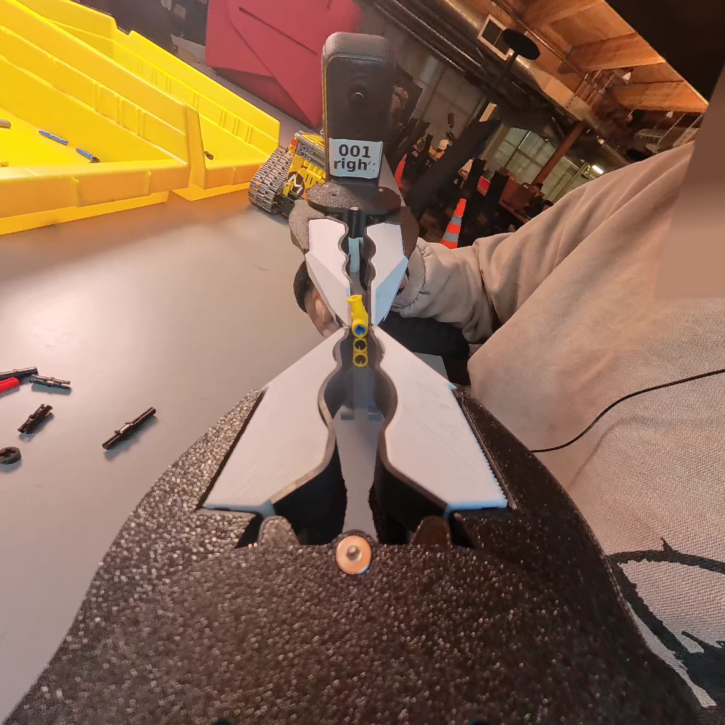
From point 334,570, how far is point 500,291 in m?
0.378

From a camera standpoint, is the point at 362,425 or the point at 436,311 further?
the point at 436,311

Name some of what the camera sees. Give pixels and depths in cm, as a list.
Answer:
- yellow beam (359, 350): 13.7 cm
- red bin (274, 59): 75.0 cm
- yellow tracked model vehicle (280, 182): 45.1 cm
- small yellow connector (356, 308): 13.7 cm

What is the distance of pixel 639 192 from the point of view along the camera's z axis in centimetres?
26.9

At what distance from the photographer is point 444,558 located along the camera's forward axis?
5.2cm

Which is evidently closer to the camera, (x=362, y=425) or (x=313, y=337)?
(x=362, y=425)

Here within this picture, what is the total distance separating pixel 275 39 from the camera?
0.730 m

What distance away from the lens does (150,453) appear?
172 millimetres

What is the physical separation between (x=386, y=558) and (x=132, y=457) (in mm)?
175

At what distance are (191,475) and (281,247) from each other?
1.313 feet

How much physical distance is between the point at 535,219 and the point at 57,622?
473mm

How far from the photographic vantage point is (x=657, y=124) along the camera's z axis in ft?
14.940

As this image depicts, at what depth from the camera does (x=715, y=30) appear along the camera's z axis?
8.710 feet

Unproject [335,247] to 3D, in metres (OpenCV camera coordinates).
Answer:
(-0.017, -0.072, 0.190)

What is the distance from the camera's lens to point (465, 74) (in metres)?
4.777

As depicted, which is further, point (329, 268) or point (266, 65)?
point (266, 65)

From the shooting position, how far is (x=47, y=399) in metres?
0.168

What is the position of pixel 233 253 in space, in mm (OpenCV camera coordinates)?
(-151, -127, 355)
